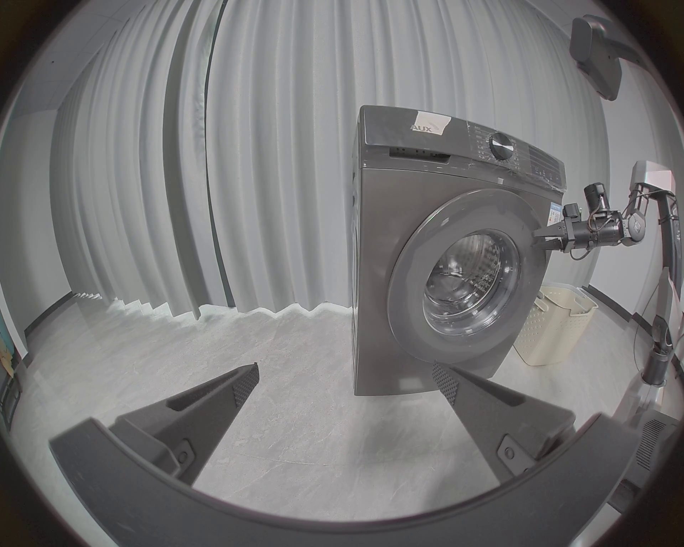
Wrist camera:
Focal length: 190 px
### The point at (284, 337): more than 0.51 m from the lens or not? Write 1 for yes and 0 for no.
1

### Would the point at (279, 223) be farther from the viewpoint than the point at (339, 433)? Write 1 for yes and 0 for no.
1

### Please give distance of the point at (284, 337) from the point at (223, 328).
The segment joining the point at (284, 337) and the point at (223, 328) has a length of 0.394 m.

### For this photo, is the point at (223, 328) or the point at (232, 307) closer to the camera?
Of the point at (223, 328) and the point at (232, 307), the camera is closer to the point at (223, 328).

